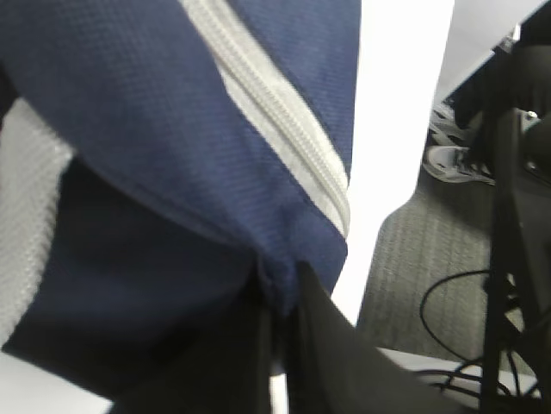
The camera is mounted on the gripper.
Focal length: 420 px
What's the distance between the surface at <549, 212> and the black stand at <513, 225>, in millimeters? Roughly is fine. Around 43 mm.
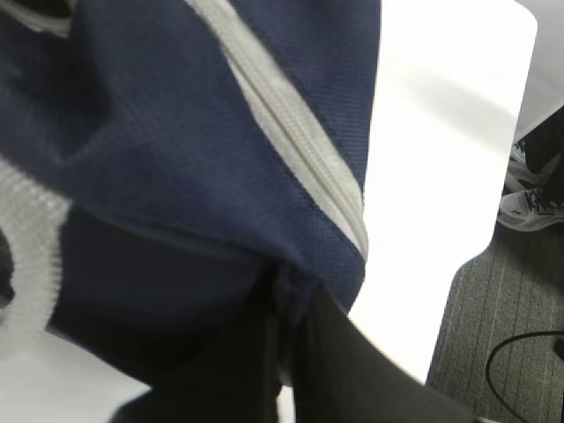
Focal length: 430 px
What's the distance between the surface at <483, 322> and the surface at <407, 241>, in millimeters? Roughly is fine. Around 863 mm.
